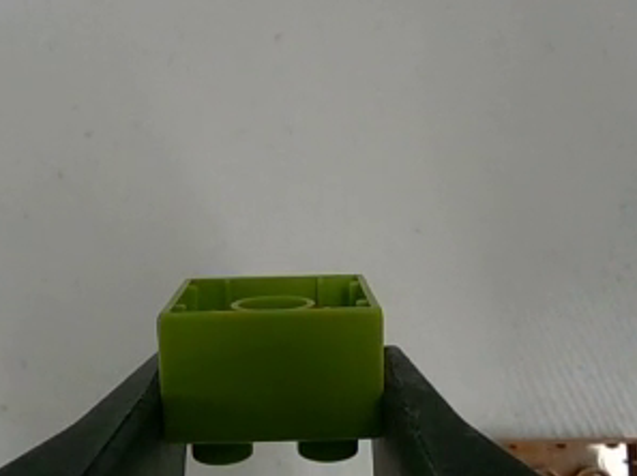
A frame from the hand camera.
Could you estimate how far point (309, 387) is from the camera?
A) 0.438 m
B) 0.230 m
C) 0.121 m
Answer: C
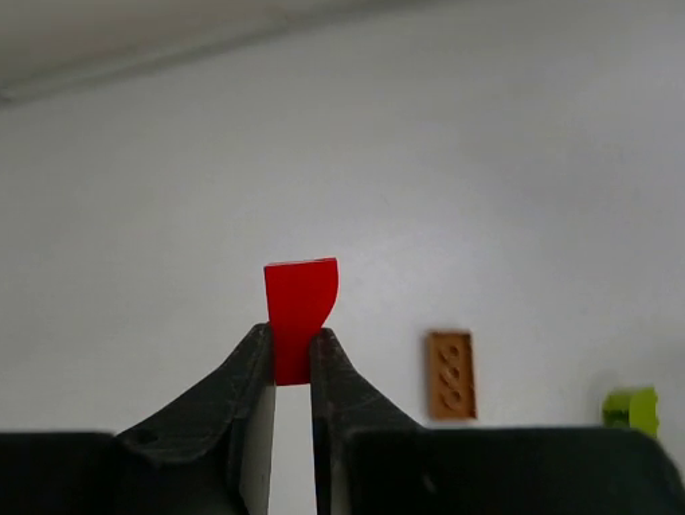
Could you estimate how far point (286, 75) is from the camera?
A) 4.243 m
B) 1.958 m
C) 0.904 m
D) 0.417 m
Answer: D
